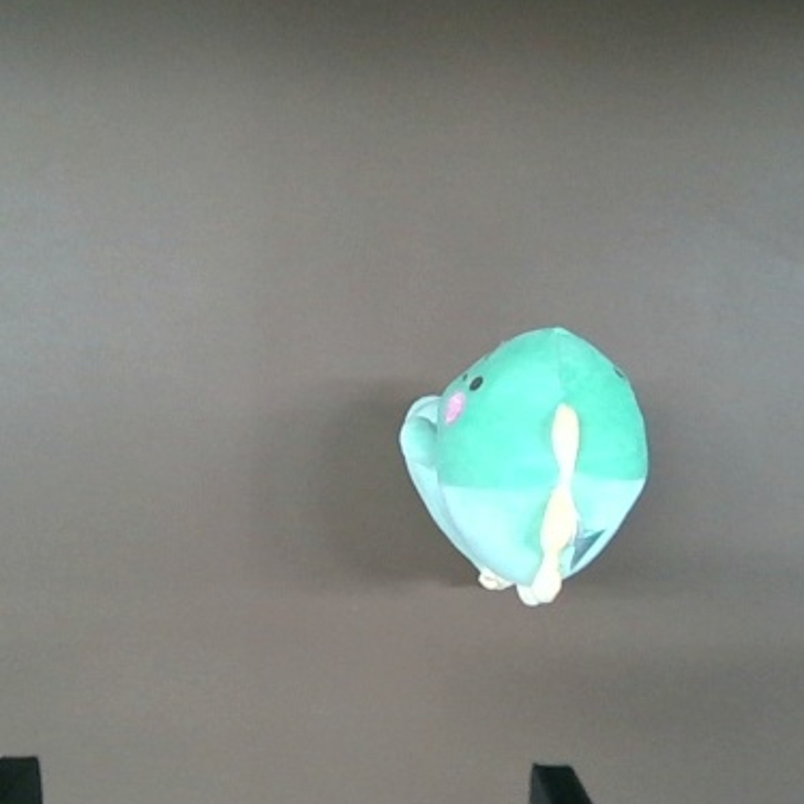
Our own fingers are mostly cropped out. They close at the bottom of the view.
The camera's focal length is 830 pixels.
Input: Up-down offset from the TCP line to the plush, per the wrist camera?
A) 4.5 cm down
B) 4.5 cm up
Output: B
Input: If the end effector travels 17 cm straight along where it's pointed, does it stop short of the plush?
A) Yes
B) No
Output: A
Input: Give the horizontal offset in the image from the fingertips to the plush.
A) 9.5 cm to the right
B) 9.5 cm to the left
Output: A
